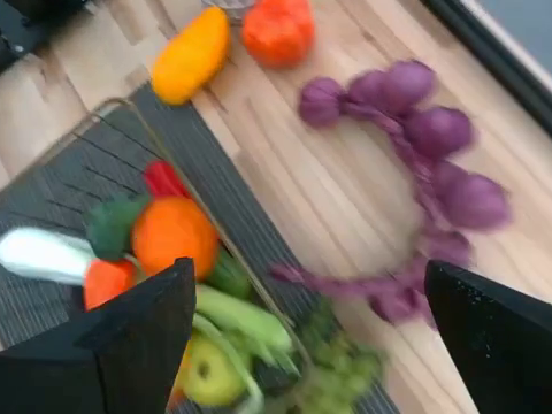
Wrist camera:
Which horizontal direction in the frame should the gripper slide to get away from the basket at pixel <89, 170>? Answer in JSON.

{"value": "right"}

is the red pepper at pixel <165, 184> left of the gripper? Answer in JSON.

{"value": true}

